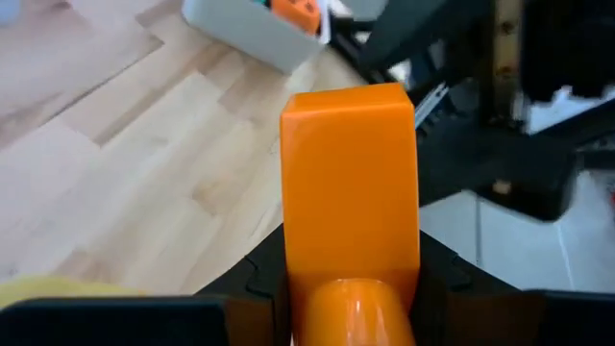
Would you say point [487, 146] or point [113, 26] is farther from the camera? Point [113, 26].
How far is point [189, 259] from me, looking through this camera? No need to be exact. Roughly 11 in.
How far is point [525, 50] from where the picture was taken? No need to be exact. Approximately 5 in.
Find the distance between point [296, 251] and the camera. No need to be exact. That's 3 in.
